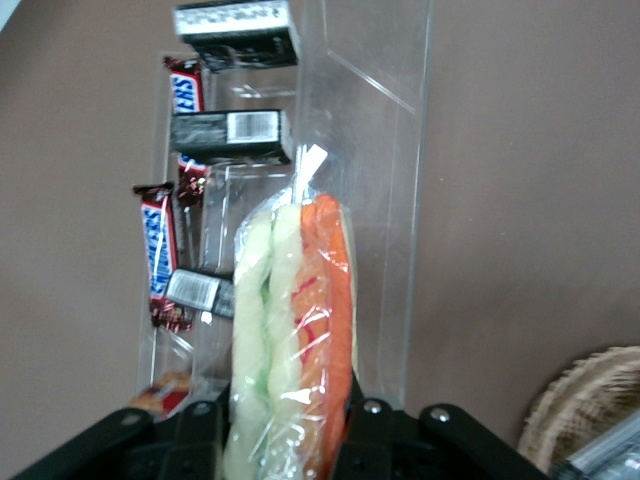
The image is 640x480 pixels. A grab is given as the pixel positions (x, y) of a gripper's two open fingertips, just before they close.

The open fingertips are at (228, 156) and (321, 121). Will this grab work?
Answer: No

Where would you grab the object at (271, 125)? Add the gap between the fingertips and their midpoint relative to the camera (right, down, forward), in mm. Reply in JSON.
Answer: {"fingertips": [[239, 179], [240, 107]], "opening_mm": 52, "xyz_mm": [-60, -70, 275]}

